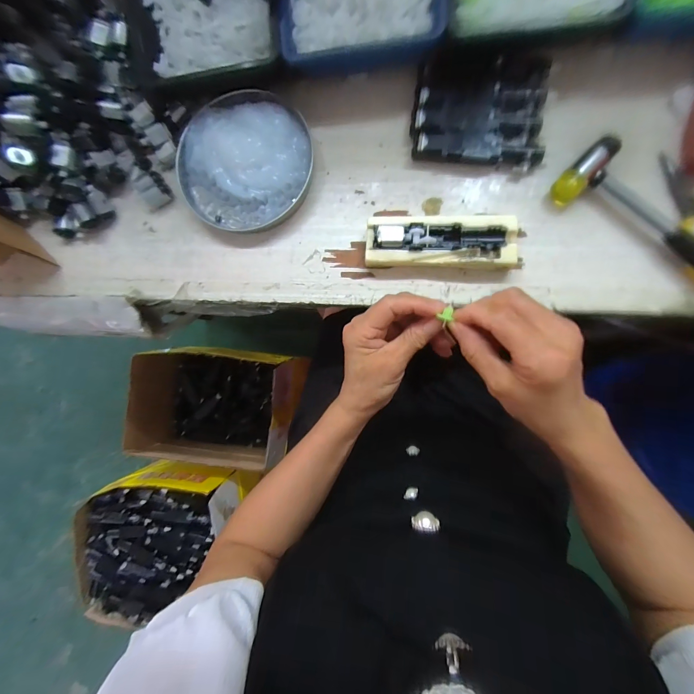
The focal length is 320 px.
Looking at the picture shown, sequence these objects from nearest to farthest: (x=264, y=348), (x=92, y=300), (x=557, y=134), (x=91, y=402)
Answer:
1. (x=557, y=134)
2. (x=92, y=300)
3. (x=264, y=348)
4. (x=91, y=402)

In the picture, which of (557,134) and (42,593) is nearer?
(557,134)

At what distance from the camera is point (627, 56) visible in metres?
0.310

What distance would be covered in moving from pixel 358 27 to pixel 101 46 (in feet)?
0.841

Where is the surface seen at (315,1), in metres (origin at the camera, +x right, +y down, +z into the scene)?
(-0.029, -0.315, 0.294)

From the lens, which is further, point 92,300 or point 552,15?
point 92,300

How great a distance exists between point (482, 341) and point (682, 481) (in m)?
0.516

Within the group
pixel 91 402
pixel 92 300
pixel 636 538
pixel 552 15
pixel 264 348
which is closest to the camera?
pixel 636 538

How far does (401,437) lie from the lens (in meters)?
0.391

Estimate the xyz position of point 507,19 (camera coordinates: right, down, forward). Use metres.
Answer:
(0.138, -0.282, 0.278)

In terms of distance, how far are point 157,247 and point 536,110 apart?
406 millimetres

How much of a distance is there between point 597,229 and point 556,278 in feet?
0.185

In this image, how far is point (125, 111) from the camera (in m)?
0.340

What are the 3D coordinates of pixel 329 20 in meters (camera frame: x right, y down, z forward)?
(-0.016, -0.300, 0.297)

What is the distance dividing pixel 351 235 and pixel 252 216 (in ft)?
0.361

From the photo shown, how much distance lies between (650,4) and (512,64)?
99 millimetres

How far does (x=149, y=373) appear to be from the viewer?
27.20 inches

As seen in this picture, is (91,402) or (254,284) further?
(91,402)

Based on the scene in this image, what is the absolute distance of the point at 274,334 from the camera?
1.047m

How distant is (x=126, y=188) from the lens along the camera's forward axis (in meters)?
0.363

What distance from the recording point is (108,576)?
0.662 m

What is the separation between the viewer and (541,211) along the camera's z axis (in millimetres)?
314

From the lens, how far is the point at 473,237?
302mm
